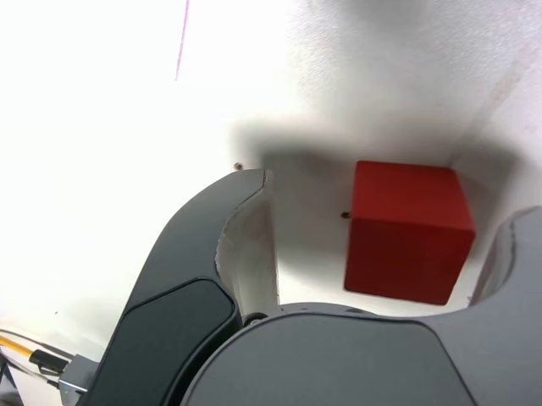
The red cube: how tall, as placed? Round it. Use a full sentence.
As it sits, the red cube is 4 cm tall.
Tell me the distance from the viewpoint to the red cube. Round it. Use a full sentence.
Along the camera's viewing axis, the red cube is 11 cm out.
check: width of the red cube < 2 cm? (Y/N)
N
